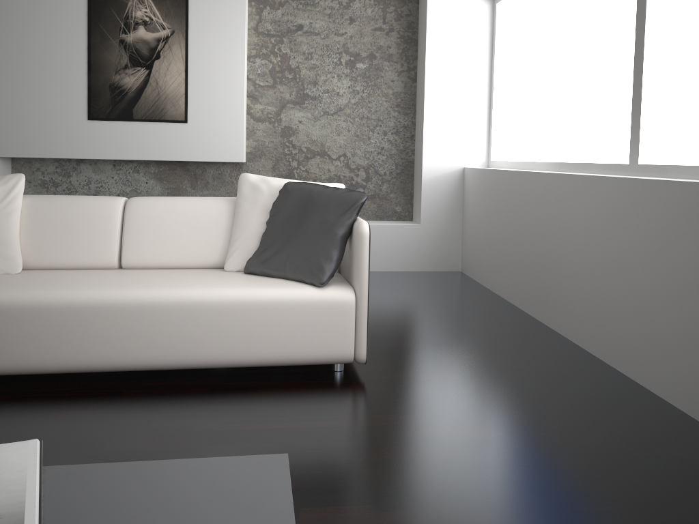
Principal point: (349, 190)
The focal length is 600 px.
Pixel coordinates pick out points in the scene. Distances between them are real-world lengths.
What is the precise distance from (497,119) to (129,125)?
2.93 meters

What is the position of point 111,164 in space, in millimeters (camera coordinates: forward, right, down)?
(4914, -1945, -206)

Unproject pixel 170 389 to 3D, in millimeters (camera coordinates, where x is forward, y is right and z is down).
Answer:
(2365, -702, 788)

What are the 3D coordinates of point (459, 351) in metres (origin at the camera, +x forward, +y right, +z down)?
(2.93, 0.53, 0.79)

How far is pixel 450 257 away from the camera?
501cm

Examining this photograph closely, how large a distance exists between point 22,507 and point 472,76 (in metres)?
4.48

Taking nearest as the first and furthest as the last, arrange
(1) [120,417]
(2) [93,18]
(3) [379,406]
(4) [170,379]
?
(1) [120,417]
(3) [379,406]
(4) [170,379]
(2) [93,18]

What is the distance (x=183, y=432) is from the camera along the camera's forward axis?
78.9 inches

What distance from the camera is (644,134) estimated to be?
292 centimetres

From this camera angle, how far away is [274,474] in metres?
1.16

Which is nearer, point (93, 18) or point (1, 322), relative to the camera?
point (1, 322)

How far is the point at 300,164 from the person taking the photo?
5096mm

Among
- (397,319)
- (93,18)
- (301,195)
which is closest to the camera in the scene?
(301,195)

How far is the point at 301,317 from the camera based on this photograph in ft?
8.10

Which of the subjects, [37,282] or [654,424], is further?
[37,282]

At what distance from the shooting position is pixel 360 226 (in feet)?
8.25

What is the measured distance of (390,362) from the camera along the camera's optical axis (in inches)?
108

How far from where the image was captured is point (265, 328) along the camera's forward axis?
2448mm

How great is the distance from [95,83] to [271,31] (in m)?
1.45

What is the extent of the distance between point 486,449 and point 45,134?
158 inches

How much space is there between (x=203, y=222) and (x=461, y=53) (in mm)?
2844

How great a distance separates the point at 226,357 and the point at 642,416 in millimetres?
1600

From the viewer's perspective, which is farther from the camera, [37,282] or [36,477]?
[37,282]
